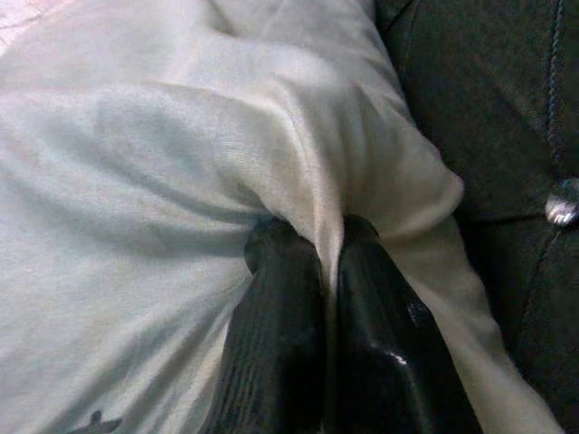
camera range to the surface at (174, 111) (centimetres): 8.9
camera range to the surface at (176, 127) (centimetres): 9.0
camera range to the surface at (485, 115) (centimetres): 17.8
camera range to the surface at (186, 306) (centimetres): 9.5
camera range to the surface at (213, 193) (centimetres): 9.5
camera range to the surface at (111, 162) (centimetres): 10.0
